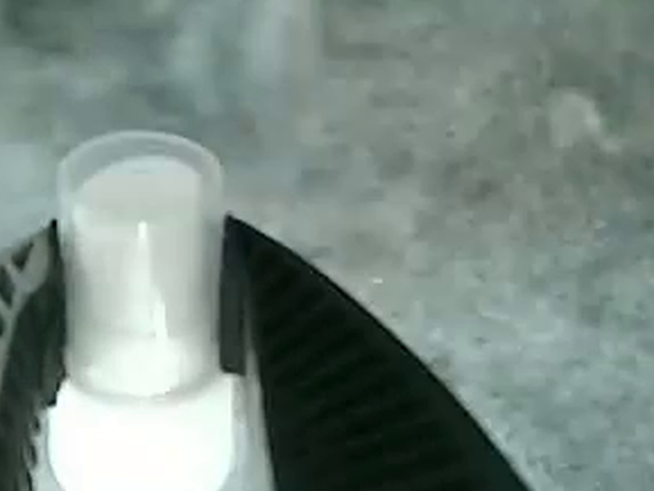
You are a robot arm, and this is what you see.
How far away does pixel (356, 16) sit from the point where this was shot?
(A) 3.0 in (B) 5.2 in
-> B
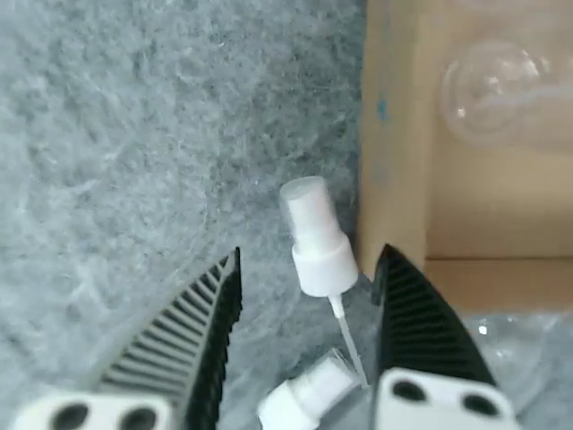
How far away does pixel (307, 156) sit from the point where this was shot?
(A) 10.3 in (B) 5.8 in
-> B
